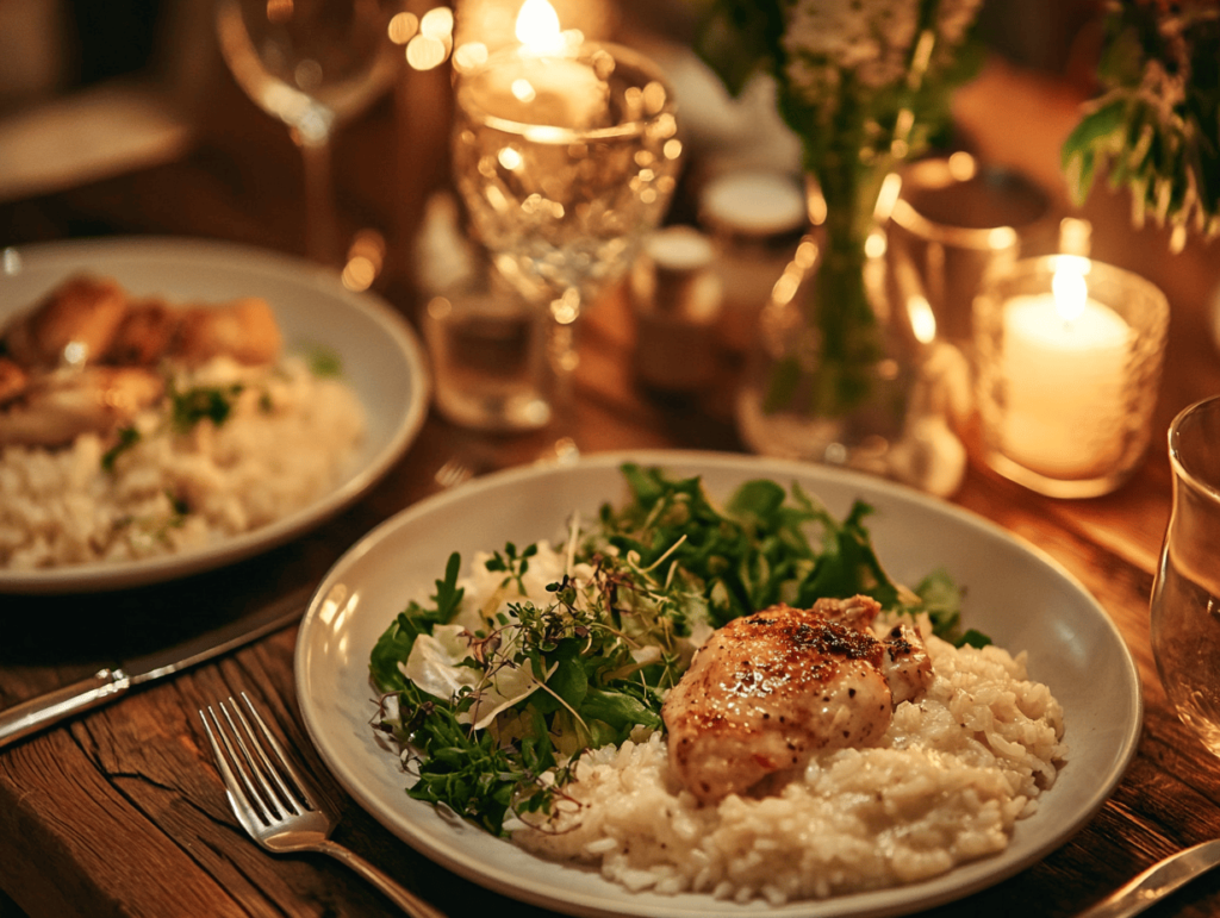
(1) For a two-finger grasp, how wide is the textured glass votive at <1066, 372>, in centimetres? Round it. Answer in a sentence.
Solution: In reality, the textured glass votive at <1066, 372> is 7cm wide.
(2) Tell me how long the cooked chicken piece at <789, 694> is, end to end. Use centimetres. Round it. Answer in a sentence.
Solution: The overall length of the cooked chicken piece at <789, 694> works out to 8cm.
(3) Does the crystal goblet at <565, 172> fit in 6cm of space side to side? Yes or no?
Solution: No
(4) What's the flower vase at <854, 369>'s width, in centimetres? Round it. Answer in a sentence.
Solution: The flower vase at <854, 369> is approximately 9cm in width.
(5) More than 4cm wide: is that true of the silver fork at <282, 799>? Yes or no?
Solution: No
